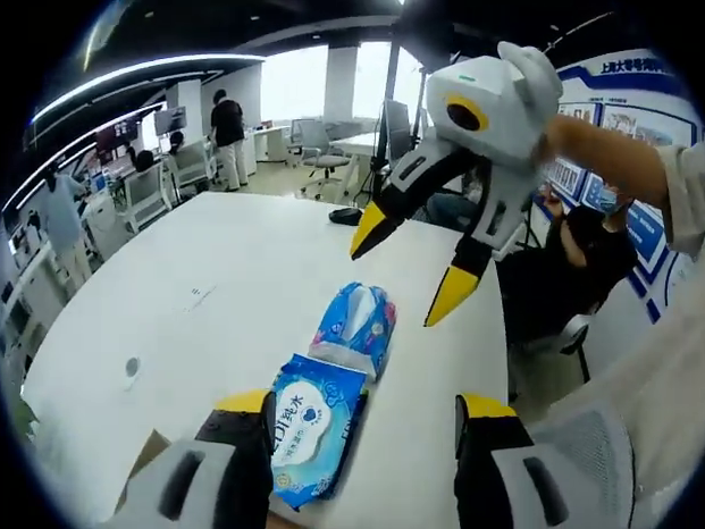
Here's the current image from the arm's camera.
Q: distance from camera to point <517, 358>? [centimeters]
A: 104.6 cm
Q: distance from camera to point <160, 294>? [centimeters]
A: 40.6 cm
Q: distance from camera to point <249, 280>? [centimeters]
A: 45.1 cm
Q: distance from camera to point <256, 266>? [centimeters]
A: 48.8 cm
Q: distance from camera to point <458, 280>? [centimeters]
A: 14.6 cm
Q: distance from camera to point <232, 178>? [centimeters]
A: 290.4 cm
